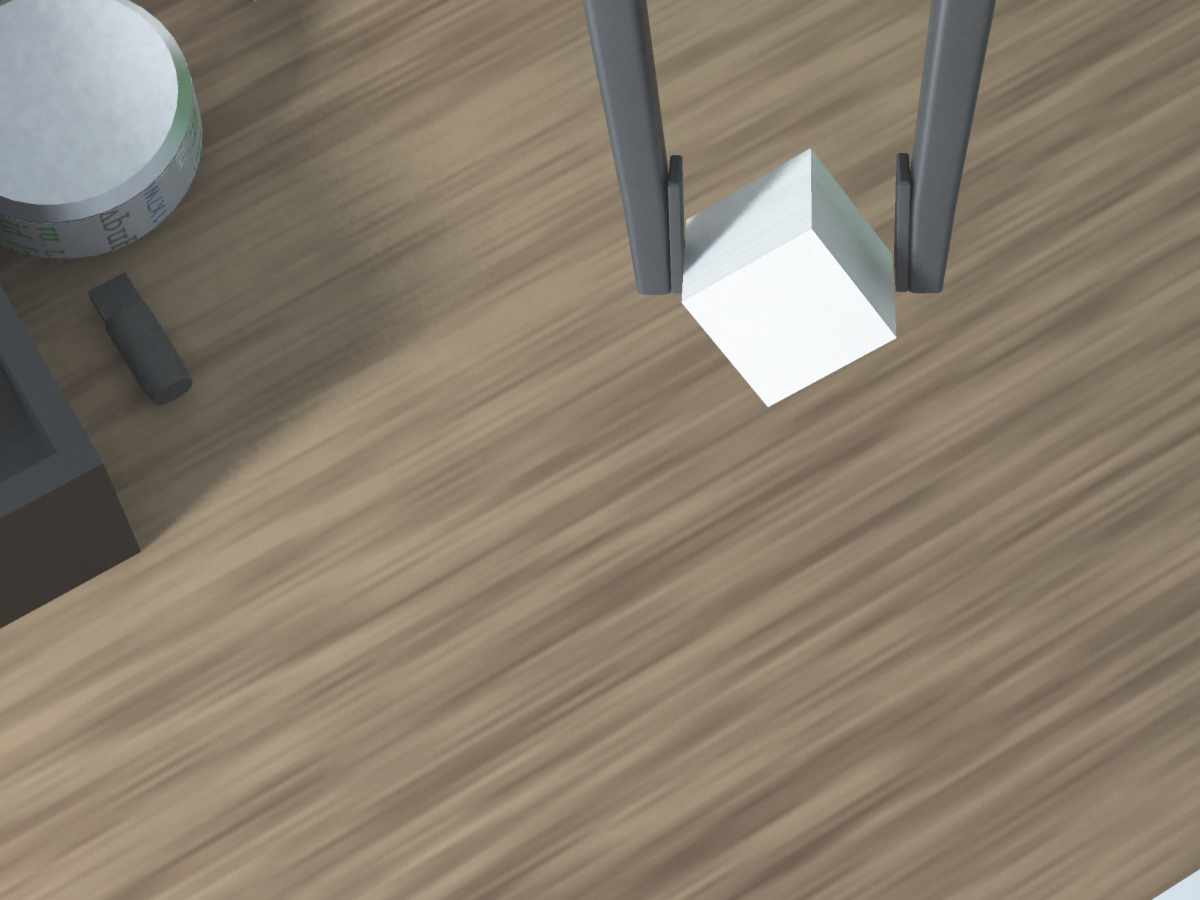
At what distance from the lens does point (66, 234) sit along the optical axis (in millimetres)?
861

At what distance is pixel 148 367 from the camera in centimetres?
85.4

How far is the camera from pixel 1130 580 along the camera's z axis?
2.775 ft

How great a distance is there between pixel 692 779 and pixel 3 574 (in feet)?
0.699

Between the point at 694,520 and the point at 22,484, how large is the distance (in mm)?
209

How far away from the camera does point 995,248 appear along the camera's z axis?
888 mm

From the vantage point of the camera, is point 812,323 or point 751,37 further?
point 751,37

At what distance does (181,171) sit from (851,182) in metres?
0.217

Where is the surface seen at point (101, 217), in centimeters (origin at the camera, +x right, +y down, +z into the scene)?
(-15.6, -7.3, 85.6)

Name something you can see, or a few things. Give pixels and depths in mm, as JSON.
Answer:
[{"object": "block", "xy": [789, 278], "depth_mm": 506}]

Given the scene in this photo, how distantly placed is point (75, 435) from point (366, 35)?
0.204 metres

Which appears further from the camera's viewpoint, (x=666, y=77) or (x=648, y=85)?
(x=666, y=77)

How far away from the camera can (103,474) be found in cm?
78.2

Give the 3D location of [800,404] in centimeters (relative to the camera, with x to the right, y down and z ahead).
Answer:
(6.4, -1.4, 86.6)

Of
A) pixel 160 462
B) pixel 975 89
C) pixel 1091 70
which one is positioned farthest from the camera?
pixel 1091 70

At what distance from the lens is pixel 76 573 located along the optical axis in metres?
0.831

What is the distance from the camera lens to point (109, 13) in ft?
2.872

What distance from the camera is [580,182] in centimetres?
89.4
